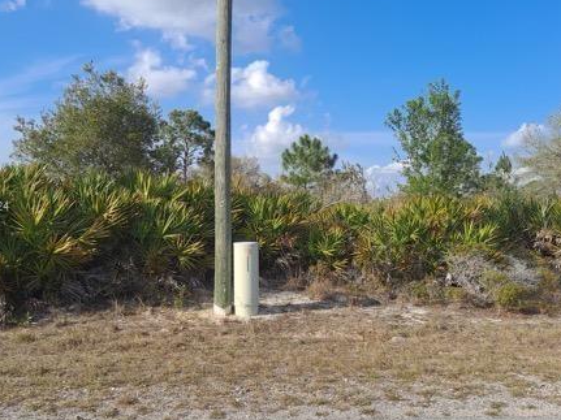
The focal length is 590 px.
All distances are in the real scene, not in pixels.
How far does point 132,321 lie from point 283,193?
583 cm

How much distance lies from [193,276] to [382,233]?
12.6 ft

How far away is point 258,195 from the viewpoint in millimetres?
12602

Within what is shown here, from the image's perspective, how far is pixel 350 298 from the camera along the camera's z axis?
10.7 metres

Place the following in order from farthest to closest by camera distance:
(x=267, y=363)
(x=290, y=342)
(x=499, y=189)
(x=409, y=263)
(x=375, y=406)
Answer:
(x=499, y=189), (x=409, y=263), (x=290, y=342), (x=267, y=363), (x=375, y=406)

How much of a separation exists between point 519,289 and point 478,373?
477cm

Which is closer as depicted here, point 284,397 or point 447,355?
point 284,397

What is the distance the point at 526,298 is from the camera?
10618mm

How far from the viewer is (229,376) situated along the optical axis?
19.3 ft

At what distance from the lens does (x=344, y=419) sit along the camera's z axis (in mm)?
4775

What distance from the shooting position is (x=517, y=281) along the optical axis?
1091 centimetres

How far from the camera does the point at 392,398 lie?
17.5ft

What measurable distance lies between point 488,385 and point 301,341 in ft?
8.83

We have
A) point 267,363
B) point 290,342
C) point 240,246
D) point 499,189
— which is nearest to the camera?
point 267,363

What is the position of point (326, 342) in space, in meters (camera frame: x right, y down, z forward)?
(0.60, 1.76, 7.82)

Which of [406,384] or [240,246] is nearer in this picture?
[406,384]

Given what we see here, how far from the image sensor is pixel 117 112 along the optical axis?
24.7 metres

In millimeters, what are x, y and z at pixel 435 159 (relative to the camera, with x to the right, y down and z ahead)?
(5273, -1737, 20360)

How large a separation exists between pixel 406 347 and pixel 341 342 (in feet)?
2.74

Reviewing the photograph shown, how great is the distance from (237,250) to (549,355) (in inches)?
184

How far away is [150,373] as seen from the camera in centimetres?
590

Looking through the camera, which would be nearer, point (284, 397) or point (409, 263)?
point (284, 397)

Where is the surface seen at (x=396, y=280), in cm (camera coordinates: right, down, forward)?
(225, 137, 1158)
